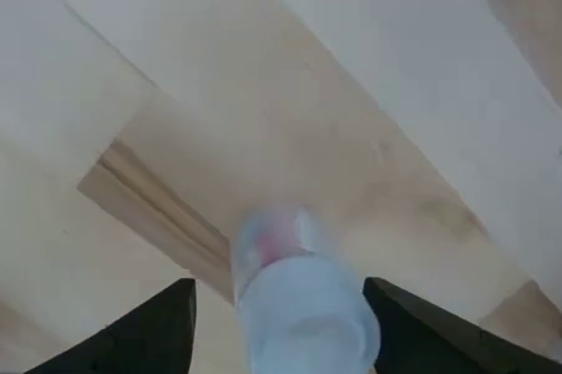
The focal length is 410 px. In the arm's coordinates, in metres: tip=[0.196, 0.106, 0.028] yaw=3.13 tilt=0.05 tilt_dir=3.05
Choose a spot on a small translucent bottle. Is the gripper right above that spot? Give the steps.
Small translucent bottle: pixel (302, 317)
Spot straight below the gripper: (281, 294)
Offset right in the image: about 0.000 m
Offset up in the image: about 0.011 m (measured in the arm's xy plane; from this camera angle, the point appears below the landing spot)
Image right, in the arm's axes = (cos(yaw), sin(yaw)) = (cos(3.13), sin(3.13)) = (-1.000, 0.012)
Image up, in the arm's axes = (-sin(yaw), cos(yaw)) = (-0.012, -1.000)
Move = offset right * image right + offset up * image up = 0.000 * (-1.000, 0.012) + 0.011 * (-0.012, -1.000) = (0.000, -0.011) m
New position = tip + move = (0.196, 0.106) + (0.000, -0.011) = (0.196, 0.095) m
Length of the move = sqrt(0.000^2 + (-0.011)^2) = 0.011 m
Lined up (within 0.02 m)? 0.011 < 0.02, so yes
